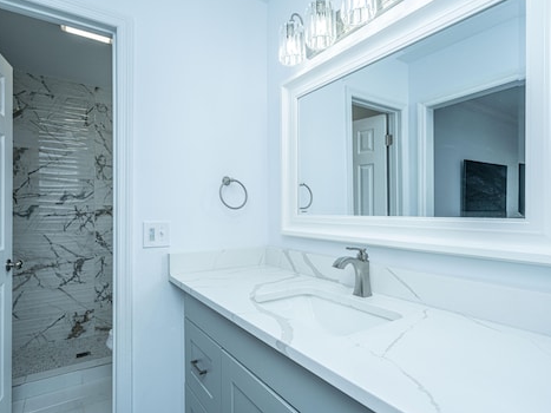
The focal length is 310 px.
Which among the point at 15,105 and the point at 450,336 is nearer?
the point at 450,336

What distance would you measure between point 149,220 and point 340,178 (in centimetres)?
90

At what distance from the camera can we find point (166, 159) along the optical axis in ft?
4.81

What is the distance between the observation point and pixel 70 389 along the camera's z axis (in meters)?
2.00

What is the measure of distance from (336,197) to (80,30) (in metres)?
1.37

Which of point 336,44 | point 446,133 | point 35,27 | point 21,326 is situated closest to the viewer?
point 446,133

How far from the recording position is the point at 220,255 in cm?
159

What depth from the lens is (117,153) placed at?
134 cm

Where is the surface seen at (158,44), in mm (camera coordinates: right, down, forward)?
(-558, -762, 1476)

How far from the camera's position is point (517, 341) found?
2.49 ft

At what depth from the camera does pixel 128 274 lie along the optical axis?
4.38 feet

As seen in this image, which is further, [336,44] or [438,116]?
[336,44]

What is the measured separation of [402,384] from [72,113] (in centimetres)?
280

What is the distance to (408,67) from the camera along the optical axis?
1156 millimetres

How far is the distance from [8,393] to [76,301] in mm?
774

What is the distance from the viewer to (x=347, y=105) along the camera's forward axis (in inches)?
55.2

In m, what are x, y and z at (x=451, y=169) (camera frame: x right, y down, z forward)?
(0.57, -0.12, 1.06)

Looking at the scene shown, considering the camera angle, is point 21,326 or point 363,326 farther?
point 21,326

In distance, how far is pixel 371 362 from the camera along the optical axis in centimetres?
64

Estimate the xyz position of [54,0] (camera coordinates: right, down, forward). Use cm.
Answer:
(-88, -82, 123)

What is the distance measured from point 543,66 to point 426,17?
1.31 feet

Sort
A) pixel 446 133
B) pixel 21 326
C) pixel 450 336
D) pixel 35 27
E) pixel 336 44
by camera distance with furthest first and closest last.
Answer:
pixel 21 326 > pixel 35 27 > pixel 336 44 > pixel 446 133 > pixel 450 336

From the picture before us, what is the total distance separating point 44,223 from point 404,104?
2.48m
